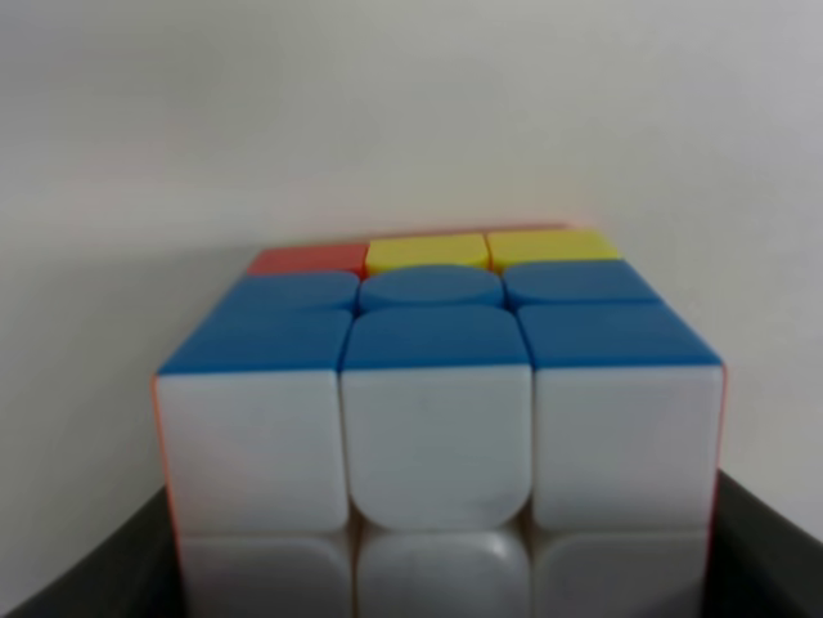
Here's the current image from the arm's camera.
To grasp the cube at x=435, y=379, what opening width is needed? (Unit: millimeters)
19 millimetres.
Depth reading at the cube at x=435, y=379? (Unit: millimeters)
79 millimetres.
